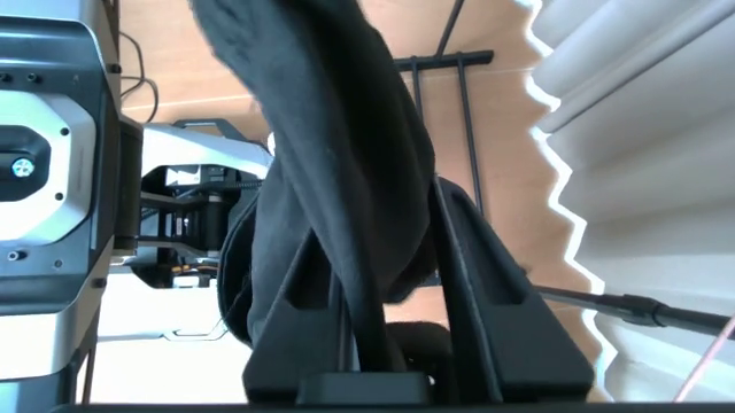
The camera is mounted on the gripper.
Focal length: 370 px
> Report the depth value at the spot at pixel x=114, y=358. Use centimeters. Answer in a sentence.
It's 115.4 cm away.
> The spot at pixel x=153, y=232 and the spot at pixel x=434, y=75: which is further from the camera? Tell me briefly.
Looks like the spot at pixel x=434, y=75.
> Which is the closer of the two, the spot at pixel x=608, y=363 or the spot at pixel x=663, y=174? Tell me briefly.
The spot at pixel x=663, y=174, by the look of it.
> What's the range from the camera to the spot at pixel x=62, y=285 in centimeters? Answer in a sentence.
It's 33.5 cm away.
> From the camera, how far is the spot at pixel x=689, y=247 in centimeters? Answer in a sentence.
I'd say 84.9 cm.
> Can you measure the spot at pixel x=114, y=358 to the spot at pixel x=663, y=174 in centimeters? Answer in a sentence.
That's roughly 167.5 cm.
> How much distance lies between the spot at pixel x=62, y=285 and the spot at pixel x=689, y=247, point to point in centimeters? Tell me briefly.
Close to 116.2 cm.
> How far is it from the spot at pixel x=434, y=75 over to the spot at pixel x=608, y=363 in centimeters? Answer in a sentence.
It comes to 113.5 cm.
